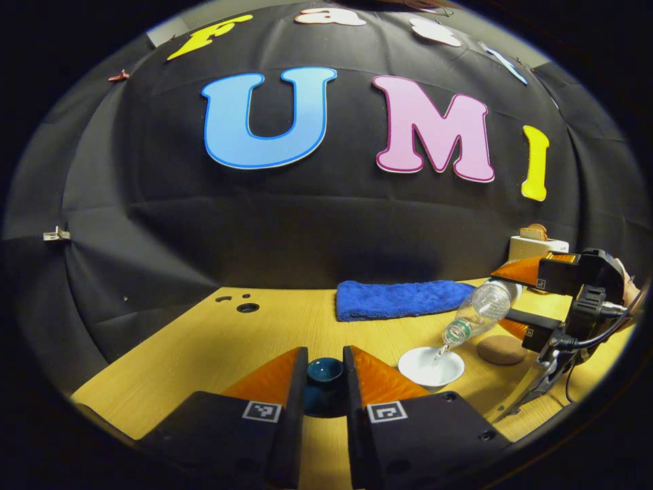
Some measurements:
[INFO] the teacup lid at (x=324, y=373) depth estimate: 0.110m
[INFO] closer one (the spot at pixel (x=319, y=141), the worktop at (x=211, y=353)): the worktop at (x=211, y=353)
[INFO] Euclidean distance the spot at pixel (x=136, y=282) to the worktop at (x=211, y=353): 0.447m
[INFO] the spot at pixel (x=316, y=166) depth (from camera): 0.418m
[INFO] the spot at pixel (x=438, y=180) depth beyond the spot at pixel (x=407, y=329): 0.084m
